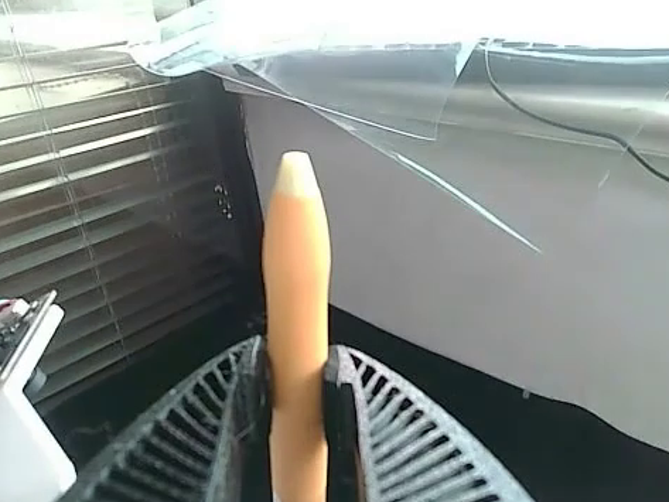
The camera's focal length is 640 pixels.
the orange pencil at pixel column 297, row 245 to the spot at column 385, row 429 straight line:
39 millimetres
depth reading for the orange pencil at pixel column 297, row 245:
123 millimetres
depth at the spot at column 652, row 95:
390 millimetres
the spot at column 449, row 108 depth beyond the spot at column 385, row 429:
410 millimetres
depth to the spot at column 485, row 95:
485 millimetres
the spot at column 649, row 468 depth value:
502 millimetres
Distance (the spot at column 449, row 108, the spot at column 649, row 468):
329 millimetres
